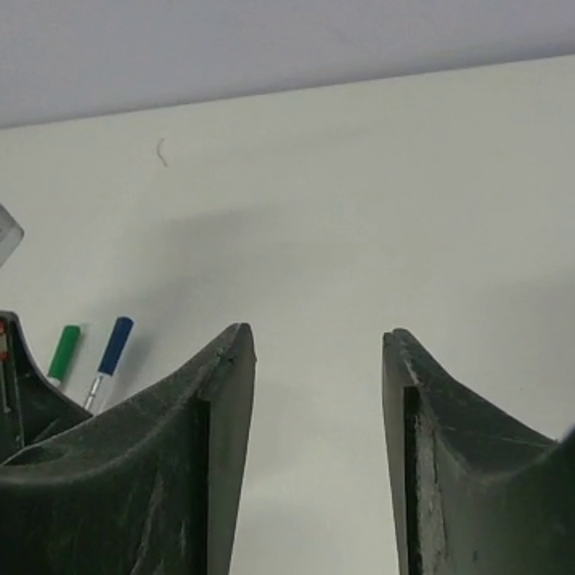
What sideways direction in this view does the blue-capped pen @ column 122, row 328 need to be moved for it to be in line with the gripper?

Right.

Which way along the left-right axis of the frame is the hand from the green-capped pen @ column 71, row 333?

Right.

Does forward motion of 23 cm put the gripper's fingertips on the far side of the point level with the green-capped pen @ column 71, row 333? (Y/N)

Y.

